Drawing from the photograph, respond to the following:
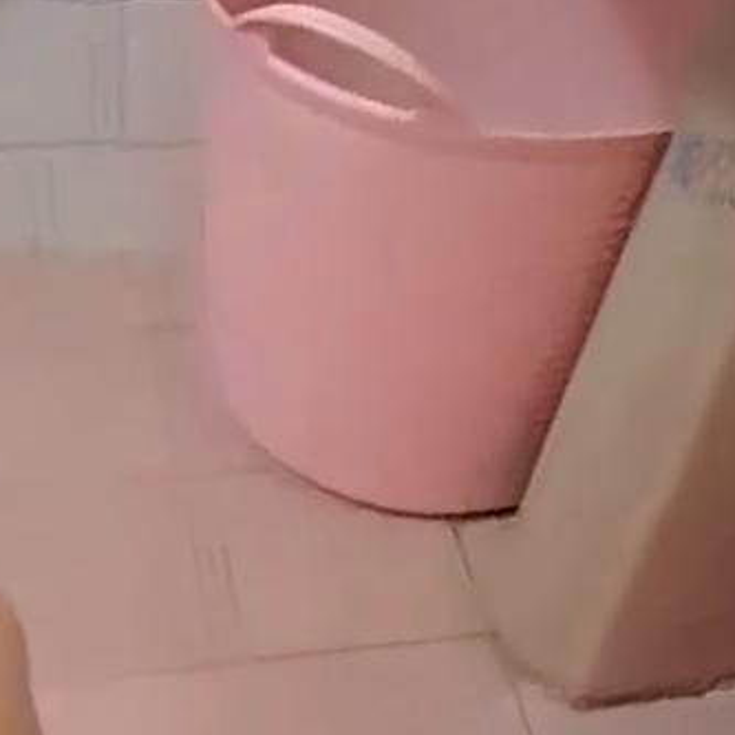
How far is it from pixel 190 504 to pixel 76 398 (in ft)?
0.505

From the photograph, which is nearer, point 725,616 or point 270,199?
point 725,616

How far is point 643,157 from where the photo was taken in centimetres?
81.9

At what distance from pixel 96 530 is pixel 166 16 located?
0.444 meters

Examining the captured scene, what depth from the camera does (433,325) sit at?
1.101 metres

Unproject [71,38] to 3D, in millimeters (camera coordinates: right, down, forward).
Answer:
(-254, -281, 1088)

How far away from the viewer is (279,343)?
1.151m

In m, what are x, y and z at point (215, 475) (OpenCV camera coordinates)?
(-0.135, 0.096, 1.102)

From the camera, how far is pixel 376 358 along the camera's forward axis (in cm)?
112.3

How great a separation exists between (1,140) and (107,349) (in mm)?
211

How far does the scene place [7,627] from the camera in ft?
1.637

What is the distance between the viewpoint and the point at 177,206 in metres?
1.206

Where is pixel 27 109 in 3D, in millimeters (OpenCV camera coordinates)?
(-305, -230, 1129)

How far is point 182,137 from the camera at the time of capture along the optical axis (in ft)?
3.837

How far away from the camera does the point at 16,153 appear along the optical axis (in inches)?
45.24

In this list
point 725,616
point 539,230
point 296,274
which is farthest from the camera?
point 296,274

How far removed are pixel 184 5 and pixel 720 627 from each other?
0.665m

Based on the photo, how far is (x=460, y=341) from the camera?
108.1 cm

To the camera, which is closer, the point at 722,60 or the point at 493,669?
the point at 722,60

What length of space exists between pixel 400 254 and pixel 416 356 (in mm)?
91

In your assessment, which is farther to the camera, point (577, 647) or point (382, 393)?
point (382, 393)

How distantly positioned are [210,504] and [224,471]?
3.5cm

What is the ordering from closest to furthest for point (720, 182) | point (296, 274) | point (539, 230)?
point (720, 182) < point (539, 230) < point (296, 274)
